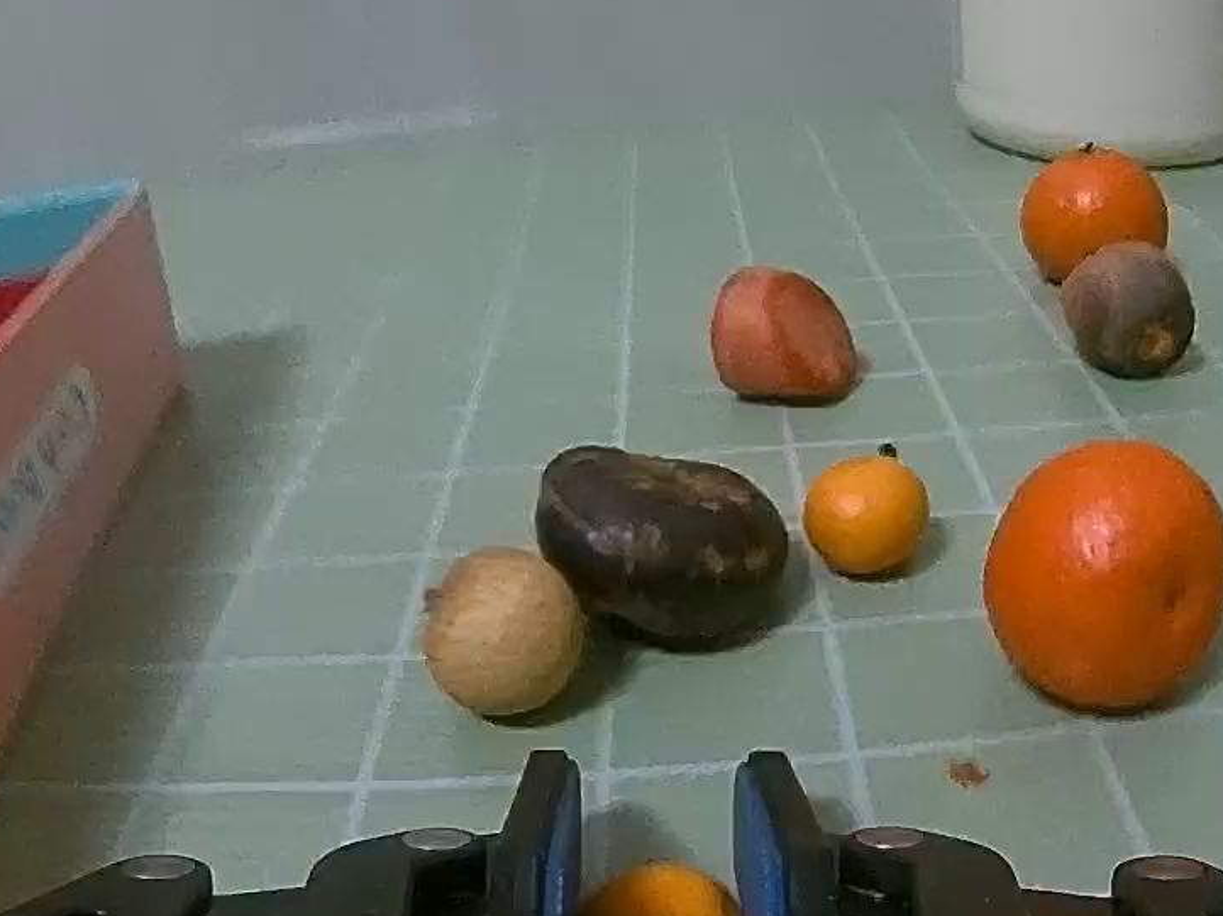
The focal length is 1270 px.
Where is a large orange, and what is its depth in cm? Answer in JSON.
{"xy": [1110, 574], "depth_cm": 16.9}
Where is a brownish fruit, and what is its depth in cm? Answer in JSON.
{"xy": [1127, 309], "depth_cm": 27.5}
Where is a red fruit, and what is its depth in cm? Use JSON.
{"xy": [783, 334], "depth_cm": 27.8}
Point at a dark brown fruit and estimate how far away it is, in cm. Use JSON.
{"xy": [661, 546], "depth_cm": 19.8}
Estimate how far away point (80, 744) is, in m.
0.199
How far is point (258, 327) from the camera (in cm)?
37.0
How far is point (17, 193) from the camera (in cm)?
59.1
